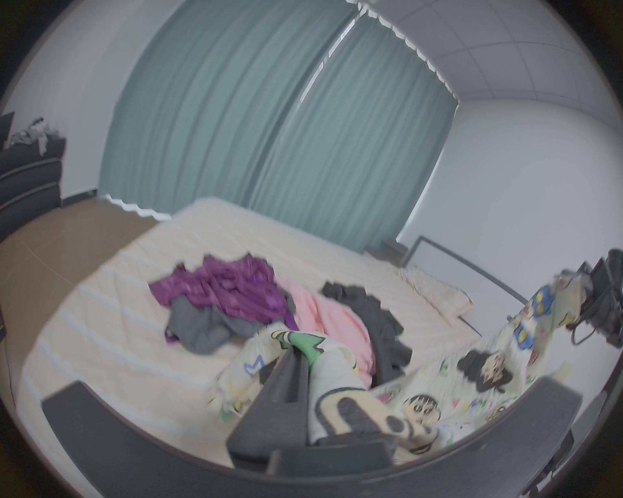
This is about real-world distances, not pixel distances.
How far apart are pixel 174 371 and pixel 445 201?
88.60 inches

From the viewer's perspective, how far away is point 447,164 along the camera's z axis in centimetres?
151.8

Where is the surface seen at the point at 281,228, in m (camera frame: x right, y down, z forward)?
(-0.193, -0.137, 1.085)

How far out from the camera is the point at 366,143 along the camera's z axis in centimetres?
139.2

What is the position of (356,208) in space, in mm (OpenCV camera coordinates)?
(467, -420, 1675)

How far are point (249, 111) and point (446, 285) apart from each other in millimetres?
2210

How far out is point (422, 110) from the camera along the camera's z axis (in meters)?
1.33

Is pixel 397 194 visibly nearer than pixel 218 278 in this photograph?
No

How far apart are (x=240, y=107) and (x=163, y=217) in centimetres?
117.0

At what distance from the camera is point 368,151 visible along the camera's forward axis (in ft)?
4.71

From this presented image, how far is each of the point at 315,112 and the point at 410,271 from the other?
5.310 ft

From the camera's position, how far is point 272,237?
85.0cm

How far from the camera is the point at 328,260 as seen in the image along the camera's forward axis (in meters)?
0.92

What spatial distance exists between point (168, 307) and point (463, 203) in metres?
2.17

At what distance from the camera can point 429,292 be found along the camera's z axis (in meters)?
1.10

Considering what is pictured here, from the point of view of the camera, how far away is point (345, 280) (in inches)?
30.69

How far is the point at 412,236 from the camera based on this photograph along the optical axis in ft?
5.91

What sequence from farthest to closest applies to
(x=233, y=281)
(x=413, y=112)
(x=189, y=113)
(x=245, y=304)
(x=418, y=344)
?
1. (x=413, y=112)
2. (x=189, y=113)
3. (x=418, y=344)
4. (x=233, y=281)
5. (x=245, y=304)

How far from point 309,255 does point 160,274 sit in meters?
0.65

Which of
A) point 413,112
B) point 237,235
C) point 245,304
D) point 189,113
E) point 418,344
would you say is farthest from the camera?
point 413,112

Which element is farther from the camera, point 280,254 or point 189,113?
point 189,113

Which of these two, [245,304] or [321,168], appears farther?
[321,168]

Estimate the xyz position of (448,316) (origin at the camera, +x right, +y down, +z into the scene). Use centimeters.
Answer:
(95.1, 46.4, 90.7)
